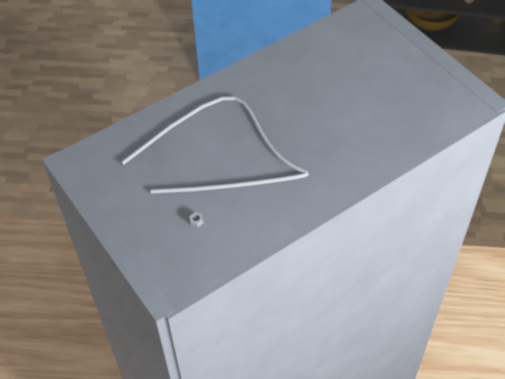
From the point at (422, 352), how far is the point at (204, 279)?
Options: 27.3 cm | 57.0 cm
57.0 cm
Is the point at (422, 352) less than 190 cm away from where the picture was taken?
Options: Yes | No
Yes
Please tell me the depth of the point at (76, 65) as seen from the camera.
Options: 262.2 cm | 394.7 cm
262.2 cm
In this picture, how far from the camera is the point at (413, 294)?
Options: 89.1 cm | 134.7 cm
89.1 cm
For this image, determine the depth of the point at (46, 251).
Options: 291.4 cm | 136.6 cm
136.6 cm
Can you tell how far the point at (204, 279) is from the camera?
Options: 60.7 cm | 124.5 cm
60.7 cm
